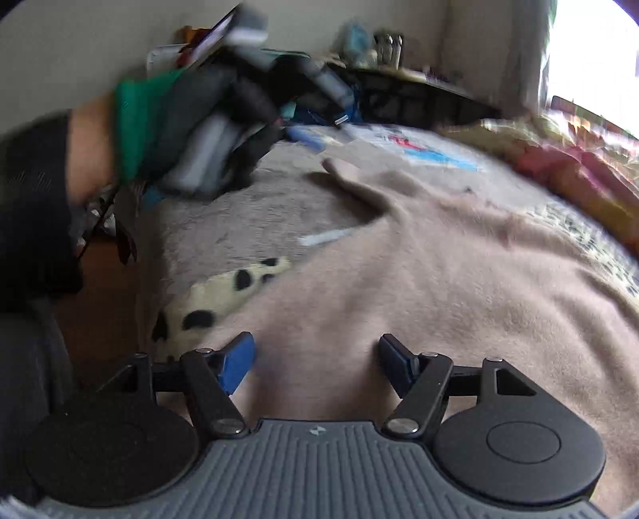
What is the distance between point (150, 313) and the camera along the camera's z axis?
0.188m

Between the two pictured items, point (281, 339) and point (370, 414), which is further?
point (281, 339)

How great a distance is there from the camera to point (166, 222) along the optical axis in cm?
24.4

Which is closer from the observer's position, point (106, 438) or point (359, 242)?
point (106, 438)

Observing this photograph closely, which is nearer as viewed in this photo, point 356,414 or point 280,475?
point 280,475

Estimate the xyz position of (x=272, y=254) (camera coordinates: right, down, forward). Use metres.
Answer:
(-0.030, -0.010, 0.206)

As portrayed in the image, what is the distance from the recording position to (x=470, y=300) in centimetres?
17.6

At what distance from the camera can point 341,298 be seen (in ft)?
0.507

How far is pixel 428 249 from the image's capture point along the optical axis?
214 mm

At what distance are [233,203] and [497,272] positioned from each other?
0.235m

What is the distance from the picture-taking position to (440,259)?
0.680 ft

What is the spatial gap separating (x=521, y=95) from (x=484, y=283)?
68.01 inches

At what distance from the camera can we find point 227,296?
172 mm

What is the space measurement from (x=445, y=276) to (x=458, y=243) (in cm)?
5.5

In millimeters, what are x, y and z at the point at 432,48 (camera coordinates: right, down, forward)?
(868, -1635, 1625)

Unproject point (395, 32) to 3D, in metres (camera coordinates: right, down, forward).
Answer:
(0.534, -1.583, 1.463)

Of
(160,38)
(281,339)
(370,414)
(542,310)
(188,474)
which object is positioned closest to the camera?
(188,474)

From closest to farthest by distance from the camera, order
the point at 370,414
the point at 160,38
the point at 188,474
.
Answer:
the point at 188,474
the point at 370,414
the point at 160,38

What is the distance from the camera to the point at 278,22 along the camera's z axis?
1.205 meters

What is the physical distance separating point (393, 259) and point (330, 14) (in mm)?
1840

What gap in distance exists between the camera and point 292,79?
21.7 centimetres

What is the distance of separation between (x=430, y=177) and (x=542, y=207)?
0.252m

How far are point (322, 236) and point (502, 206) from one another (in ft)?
1.012
